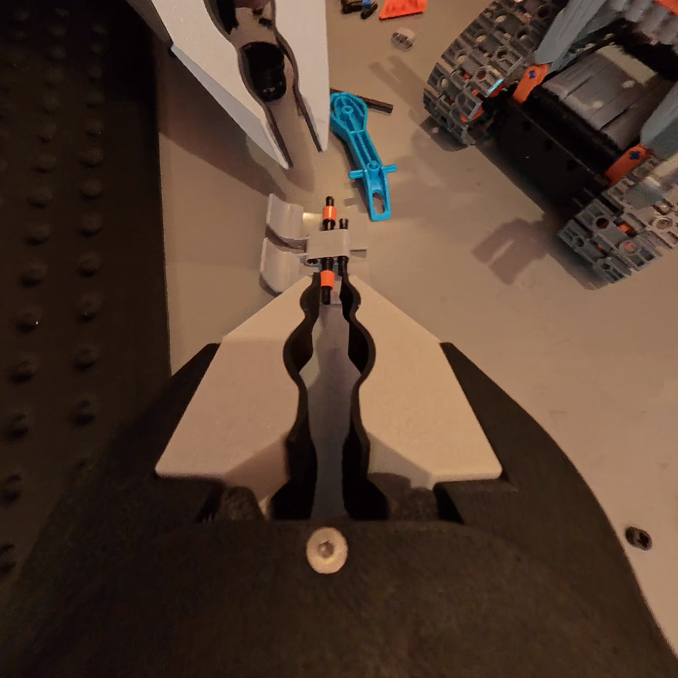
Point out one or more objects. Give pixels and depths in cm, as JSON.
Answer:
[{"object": "grey tabletop", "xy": [539, 362], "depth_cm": 17.6}, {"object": "tracked model vehicle", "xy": [590, 119], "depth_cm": 17.0}]

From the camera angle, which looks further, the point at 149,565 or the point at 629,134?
the point at 629,134

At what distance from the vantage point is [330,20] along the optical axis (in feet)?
0.817

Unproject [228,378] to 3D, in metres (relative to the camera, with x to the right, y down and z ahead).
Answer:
(-0.027, 0.009, 0.083)

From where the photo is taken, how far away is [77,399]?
0.450 feet

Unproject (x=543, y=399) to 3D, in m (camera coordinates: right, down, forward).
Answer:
(0.096, 0.027, 0.170)

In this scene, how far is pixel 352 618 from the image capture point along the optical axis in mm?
46

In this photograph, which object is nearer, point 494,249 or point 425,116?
point 494,249

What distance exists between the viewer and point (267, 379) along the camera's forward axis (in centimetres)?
8.3

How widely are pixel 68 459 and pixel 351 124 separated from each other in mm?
221

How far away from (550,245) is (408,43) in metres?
0.184

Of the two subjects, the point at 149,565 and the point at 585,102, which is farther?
the point at 585,102

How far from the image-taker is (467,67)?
18.0 cm

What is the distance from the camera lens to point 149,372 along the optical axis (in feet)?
0.492

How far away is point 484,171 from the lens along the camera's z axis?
0.694 feet

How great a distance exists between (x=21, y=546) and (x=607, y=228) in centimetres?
26.7

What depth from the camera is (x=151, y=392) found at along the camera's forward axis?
0.485 feet

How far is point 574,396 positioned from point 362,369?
0.410 ft
